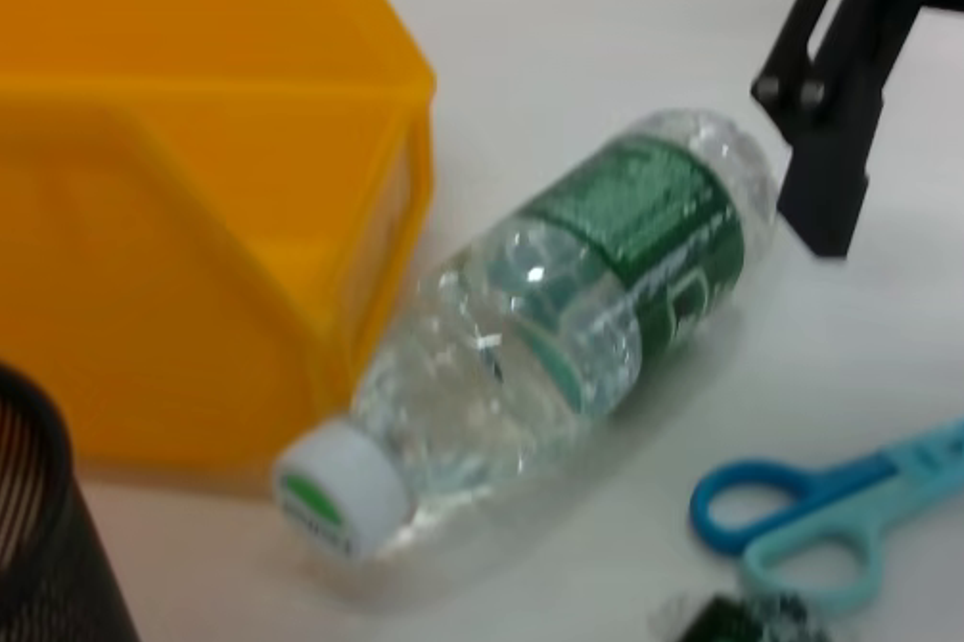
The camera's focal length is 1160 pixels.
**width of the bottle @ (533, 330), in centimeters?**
5.9 centimeters

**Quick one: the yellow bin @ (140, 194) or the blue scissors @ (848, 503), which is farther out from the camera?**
the blue scissors

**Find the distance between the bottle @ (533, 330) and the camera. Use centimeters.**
29.7 centimeters

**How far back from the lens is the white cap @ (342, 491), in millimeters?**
269 millimeters

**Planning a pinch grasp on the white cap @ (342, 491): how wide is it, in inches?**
1.3 inches

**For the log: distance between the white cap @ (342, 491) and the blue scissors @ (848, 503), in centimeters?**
13.1 centimeters

